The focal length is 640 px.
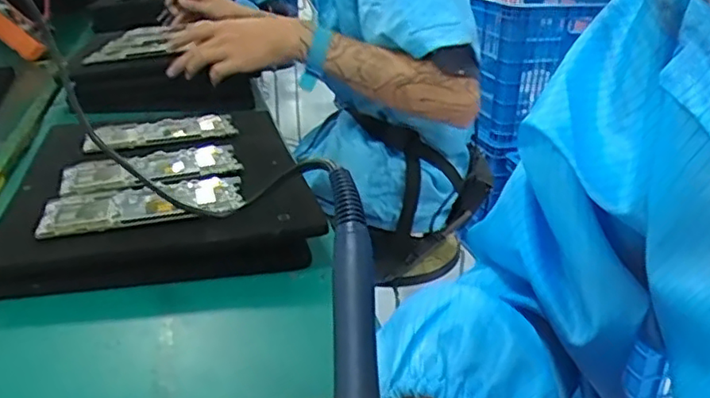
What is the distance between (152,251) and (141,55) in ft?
1.694

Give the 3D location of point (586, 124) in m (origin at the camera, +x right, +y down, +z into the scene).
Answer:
(0.112, -0.036, 0.308)

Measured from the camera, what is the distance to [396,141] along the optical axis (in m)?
0.991

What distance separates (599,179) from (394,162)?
26.58 inches

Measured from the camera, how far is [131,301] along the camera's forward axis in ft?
1.486

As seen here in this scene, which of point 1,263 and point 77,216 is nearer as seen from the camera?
point 1,263

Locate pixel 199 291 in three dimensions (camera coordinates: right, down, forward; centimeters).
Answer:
(-11.3, 6.8, 46.5)

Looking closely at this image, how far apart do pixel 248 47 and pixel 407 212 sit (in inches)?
13.47

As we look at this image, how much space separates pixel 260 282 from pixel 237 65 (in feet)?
1.357

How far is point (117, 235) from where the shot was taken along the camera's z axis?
1.540 feet

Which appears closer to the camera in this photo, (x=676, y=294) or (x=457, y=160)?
(x=676, y=294)

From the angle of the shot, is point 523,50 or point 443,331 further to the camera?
point 523,50

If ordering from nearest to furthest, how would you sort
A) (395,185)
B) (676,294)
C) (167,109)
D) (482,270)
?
(676,294)
(482,270)
(167,109)
(395,185)

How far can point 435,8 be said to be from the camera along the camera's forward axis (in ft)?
2.520

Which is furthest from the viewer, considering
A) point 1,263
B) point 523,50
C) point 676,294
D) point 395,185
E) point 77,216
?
point 523,50

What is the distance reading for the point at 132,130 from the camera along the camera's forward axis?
0.682 m

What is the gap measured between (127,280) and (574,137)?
0.326 meters

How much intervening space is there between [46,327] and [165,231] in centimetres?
10.3

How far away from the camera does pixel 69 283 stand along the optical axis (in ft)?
1.494

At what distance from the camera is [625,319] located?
1.029 feet

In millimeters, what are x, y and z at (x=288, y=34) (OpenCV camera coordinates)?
(-89, -222, 857)

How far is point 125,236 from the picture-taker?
1.537ft

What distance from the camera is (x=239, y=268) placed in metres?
0.482
